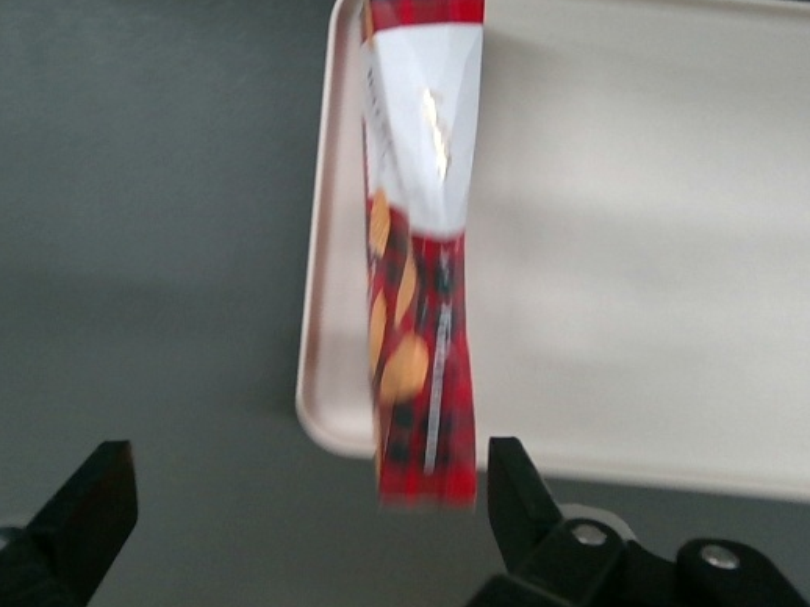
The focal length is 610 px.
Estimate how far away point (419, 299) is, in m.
0.24
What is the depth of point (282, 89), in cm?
31.3
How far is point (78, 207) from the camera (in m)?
0.33
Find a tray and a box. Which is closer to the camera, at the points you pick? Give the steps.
Tray: pixel (660, 227), depth ≈ 32.4 cm
Box: pixel (424, 244), depth ≈ 24.0 cm
Depths: 24.0 < 32.4
Closer: box
